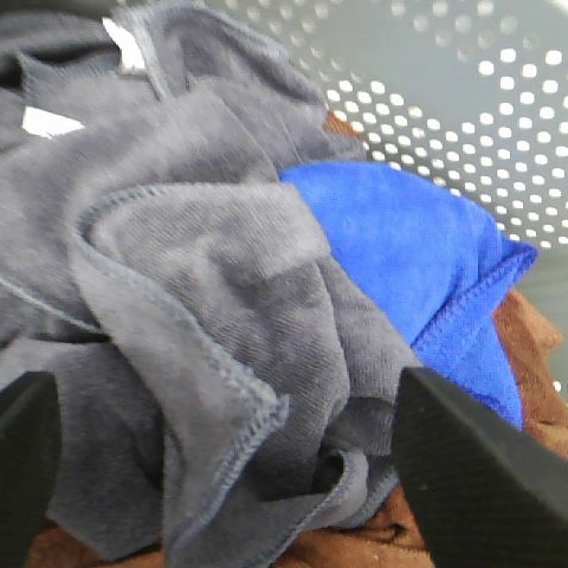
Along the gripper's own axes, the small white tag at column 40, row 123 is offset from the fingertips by 6.4 cm left, 4.3 cm up and 11.0 cm forward.
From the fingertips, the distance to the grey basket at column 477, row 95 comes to 17.5 cm.
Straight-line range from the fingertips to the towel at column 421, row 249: 15.7 cm.
